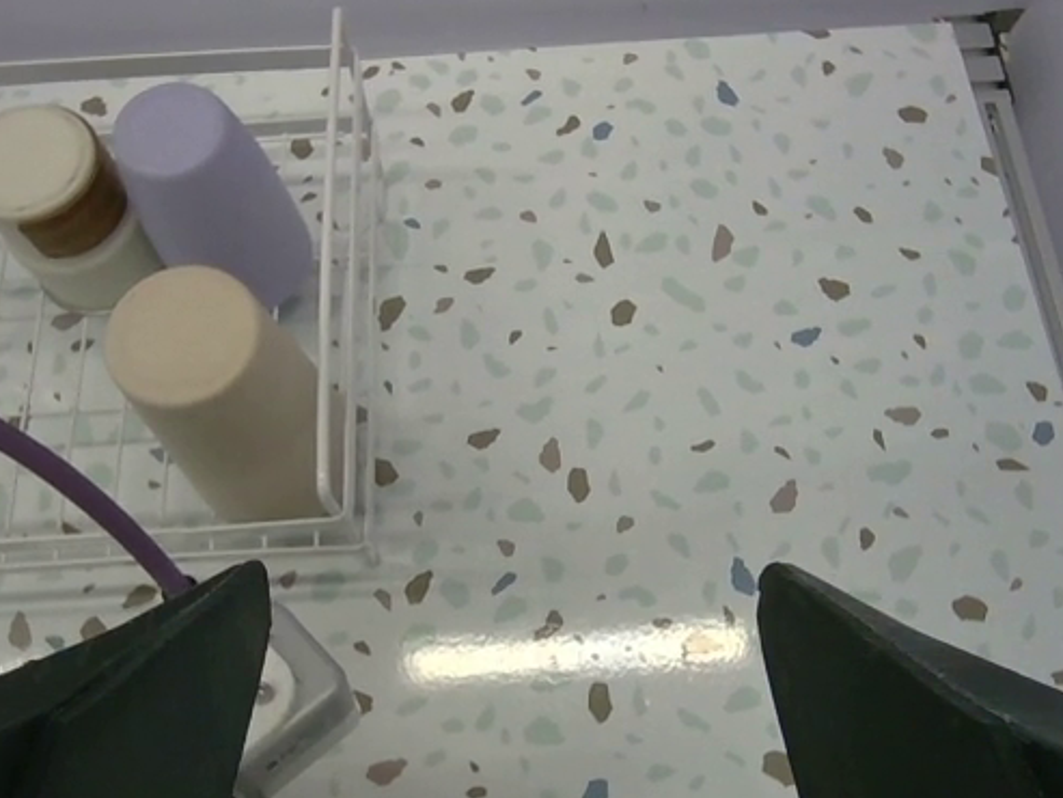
- Does the beige cup seen at <214, 387> stretch wider than 20 cm?
A: Yes
B: No
- B
- Is the beige cup seen at <214, 387> farther from the camera than the lavender cup seen at <225, 190>, or is it the other way around?
A: the beige cup
B: the lavender cup
- B
- Measure how far the lavender cup seen at <225, 190> and the tan-based cup seen at <46, 190> are from each other.
A: 8.6 cm
B: 16.2 cm
- A
